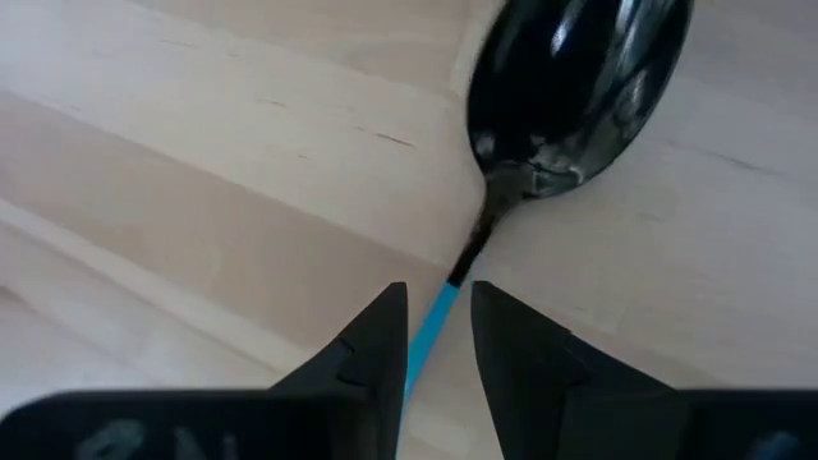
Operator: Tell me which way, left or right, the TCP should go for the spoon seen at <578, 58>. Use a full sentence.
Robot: With respect to the fingers, the spoon seen at <578, 58> is located on the right.
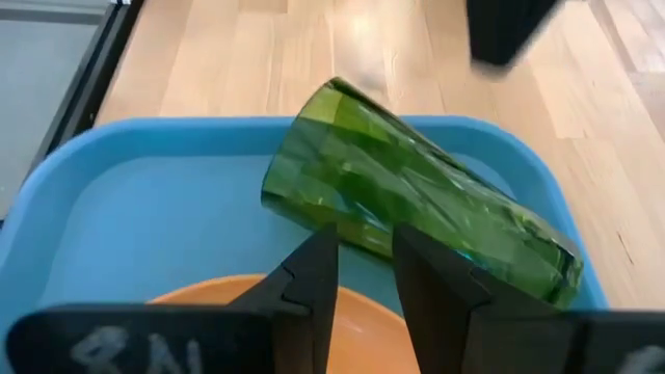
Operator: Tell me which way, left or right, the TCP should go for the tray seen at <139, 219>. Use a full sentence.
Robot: With respect to the fingers, the tray seen at <139, 219> is located on the left.
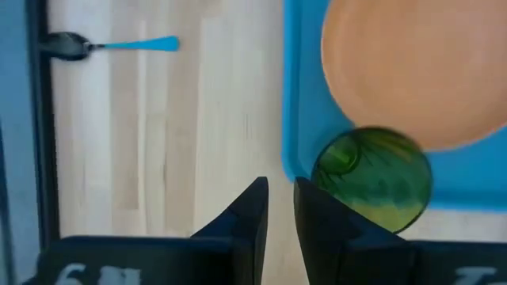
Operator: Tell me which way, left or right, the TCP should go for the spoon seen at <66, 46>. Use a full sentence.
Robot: With respect to the fingers, the spoon seen at <66, 46> is located on the left.
